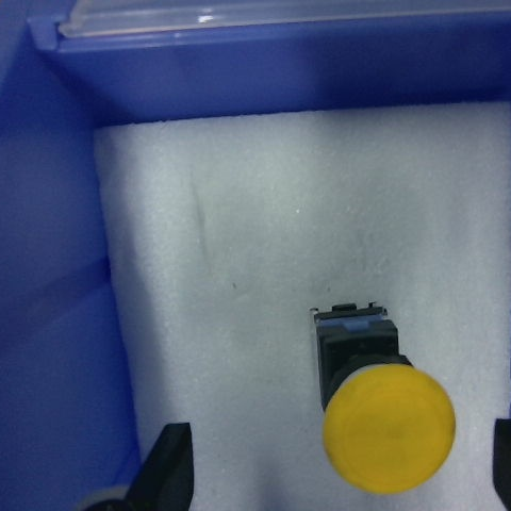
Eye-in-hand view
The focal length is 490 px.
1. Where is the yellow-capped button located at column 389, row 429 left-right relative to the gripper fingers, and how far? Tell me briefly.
Roughly 1.2 centimeters to the right.
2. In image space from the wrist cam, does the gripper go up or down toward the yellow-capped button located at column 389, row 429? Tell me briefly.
Needs to go up.
